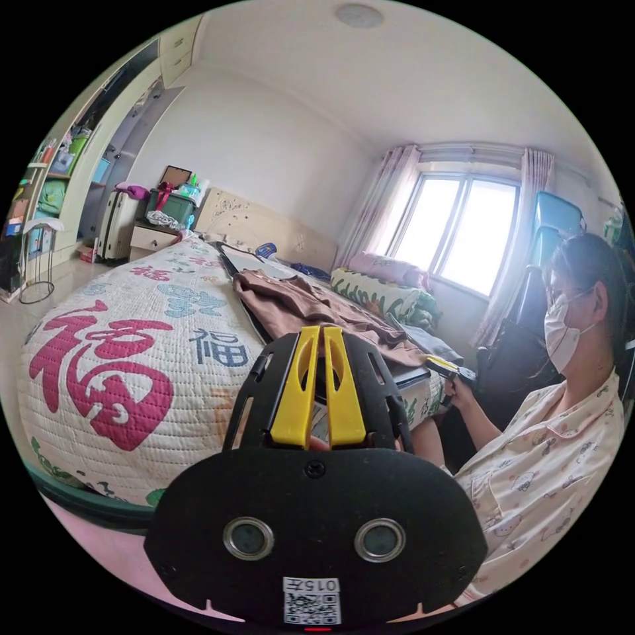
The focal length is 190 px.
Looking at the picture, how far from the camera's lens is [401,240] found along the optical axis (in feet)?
9.20

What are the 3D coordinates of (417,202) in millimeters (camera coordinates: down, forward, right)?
(-2155, 2604, 1702)

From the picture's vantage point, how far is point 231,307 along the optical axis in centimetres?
53.0

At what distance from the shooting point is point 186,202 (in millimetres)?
1720

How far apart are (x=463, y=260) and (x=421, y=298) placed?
3.804 ft

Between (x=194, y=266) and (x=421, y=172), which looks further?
(x=421, y=172)

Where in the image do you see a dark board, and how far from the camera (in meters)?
(413, 376), 0.551 meters

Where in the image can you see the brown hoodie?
[311, 309]

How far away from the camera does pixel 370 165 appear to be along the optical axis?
2953mm

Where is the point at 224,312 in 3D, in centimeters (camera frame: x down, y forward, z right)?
(-3.3, 48.4, -27.5)

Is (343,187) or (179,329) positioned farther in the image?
(343,187)

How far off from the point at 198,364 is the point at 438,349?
4.138 feet

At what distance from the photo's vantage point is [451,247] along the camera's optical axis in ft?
7.03

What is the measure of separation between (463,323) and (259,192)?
11.464 ft

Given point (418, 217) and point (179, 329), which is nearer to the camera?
point (179, 329)

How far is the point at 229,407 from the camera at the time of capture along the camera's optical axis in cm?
24.6

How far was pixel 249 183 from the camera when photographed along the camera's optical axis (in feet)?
7.61

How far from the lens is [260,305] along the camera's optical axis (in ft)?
1.90

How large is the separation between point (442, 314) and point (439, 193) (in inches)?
84.12
